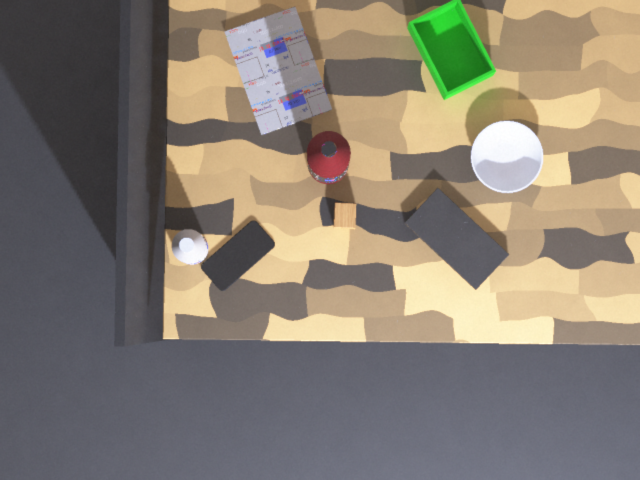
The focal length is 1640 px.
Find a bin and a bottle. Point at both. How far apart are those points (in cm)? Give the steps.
Bin: pixel (451, 48), depth ≈ 350.2 cm
Bottle: pixel (189, 246), depth ≈ 334.1 cm
Offset in the image plane ≈ 69.1 cm
Depth offset = 350.2 - 334.1 = 16.1 cm
Distance = √(offset in the image plane² + depth offset²) = √(69.1² + 16.1²) = 71.0 cm
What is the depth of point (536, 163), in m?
3.466
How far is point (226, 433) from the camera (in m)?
4.076
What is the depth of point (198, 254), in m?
3.375
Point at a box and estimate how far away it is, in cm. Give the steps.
Position in the image: (456, 238)
Edge pixels: (421, 206), (492, 272)
Size in the image = √((492 - 421)² + (272 - 206)²) = 97 px
True size ≈ 20.5 cm
Depth = focal length · true size / size in the image = 1640 · 20.5 / 97 = 346.6 cm
